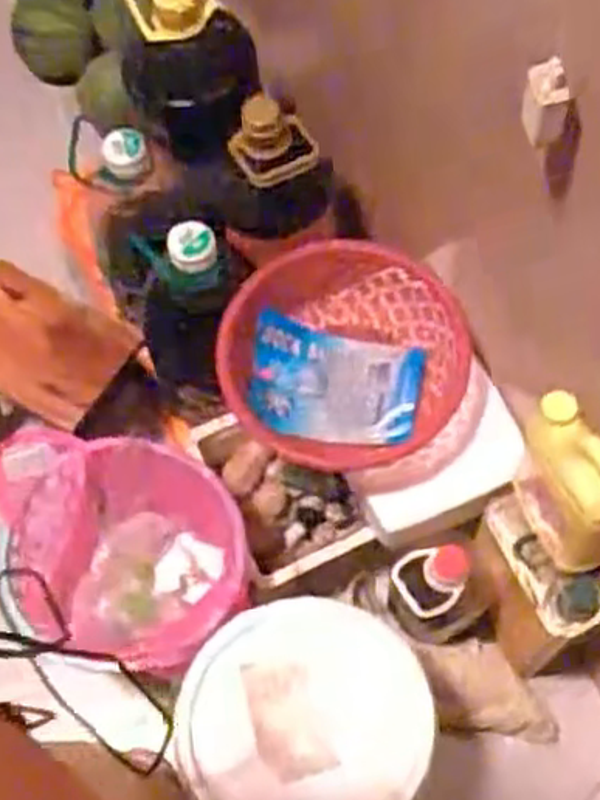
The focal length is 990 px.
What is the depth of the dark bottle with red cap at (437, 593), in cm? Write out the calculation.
Edge pixels: (440, 545), (440, 643)
Actual span: about 11.9 cm
Span in the image = 643 - 545 = 98 px
Distance = focal length * actual span / span in the image = 990 * 11.9 / 98 = 120.2 cm
